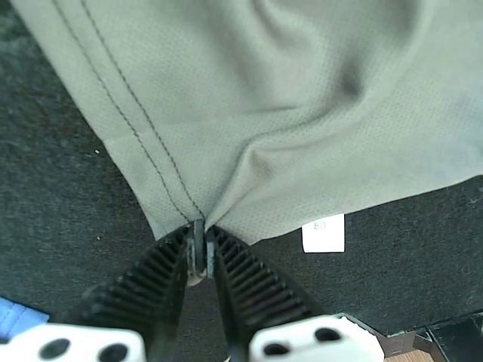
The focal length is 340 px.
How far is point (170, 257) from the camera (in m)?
0.14
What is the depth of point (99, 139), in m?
0.14
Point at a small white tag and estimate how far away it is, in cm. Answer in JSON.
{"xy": [324, 233], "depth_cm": 16.9}
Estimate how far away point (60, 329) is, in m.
0.09
